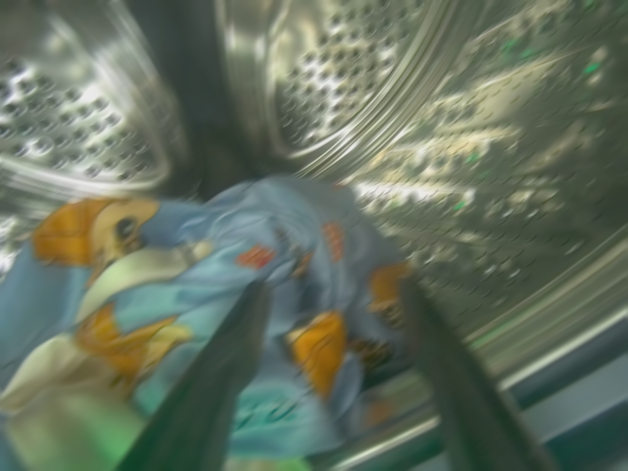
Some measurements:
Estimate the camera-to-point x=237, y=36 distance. Approx. 228 millimetres
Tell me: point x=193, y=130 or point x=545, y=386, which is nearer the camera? Point x=545, y=386
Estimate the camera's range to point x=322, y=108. Approx. 279 millimetres
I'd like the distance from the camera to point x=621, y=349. Approx. 68 millimetres
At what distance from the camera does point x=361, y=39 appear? Approx. 244 millimetres
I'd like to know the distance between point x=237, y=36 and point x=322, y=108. Approx. 86 millimetres
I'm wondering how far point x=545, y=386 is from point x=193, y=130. Approx. 278 millimetres
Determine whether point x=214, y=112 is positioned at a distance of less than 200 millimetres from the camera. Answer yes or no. No
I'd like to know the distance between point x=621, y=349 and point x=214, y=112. Approx. 276 millimetres
